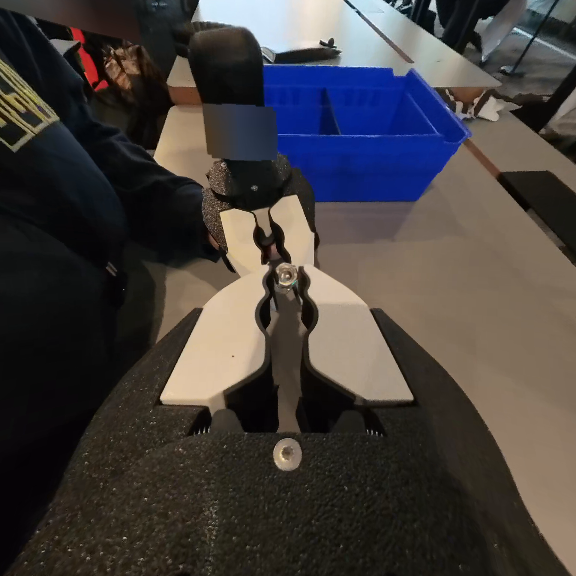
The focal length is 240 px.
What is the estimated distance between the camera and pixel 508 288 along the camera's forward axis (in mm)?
294

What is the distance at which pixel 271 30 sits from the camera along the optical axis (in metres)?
0.73

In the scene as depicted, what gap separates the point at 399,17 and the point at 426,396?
1344 millimetres

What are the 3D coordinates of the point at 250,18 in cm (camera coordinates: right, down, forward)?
(-12.5, -89.4, 80.1)

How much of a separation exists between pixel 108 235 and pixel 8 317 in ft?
0.37

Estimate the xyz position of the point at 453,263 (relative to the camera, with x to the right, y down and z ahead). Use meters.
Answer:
(0.213, -0.031, 0.311)

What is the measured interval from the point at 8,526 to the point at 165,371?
0.733ft

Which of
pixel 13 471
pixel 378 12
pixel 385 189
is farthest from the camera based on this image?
pixel 378 12

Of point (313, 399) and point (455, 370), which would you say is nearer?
point (313, 399)

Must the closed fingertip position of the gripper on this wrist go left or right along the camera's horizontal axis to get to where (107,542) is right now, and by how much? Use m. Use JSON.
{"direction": "left", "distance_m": 0.028}

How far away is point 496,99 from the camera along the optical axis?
0.54 metres

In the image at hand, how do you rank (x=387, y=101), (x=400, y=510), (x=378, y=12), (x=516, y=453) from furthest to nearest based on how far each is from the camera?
(x=378, y=12) > (x=387, y=101) > (x=516, y=453) > (x=400, y=510)

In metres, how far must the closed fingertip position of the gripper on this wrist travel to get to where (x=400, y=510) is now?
0.11

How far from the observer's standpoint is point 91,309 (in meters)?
0.19

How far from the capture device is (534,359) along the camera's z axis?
9.75 inches

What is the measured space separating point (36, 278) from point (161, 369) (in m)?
0.16

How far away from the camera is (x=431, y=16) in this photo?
284.3 centimetres

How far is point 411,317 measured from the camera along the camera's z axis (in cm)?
26.9

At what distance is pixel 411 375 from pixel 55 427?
0.771 feet

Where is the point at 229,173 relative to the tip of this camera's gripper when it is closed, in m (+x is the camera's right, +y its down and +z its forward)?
(-0.050, -0.088, 0.067)

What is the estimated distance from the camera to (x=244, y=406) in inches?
2.72

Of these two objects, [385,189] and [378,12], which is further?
[378,12]

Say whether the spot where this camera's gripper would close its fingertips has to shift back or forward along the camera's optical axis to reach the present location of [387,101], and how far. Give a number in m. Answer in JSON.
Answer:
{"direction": "forward", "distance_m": 0.277}

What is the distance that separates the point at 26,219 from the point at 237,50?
17.8cm

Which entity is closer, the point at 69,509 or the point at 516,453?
the point at 69,509

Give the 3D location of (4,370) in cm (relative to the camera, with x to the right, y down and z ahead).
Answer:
(-15.6, 4.6, 13.3)

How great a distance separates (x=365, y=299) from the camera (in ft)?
0.92
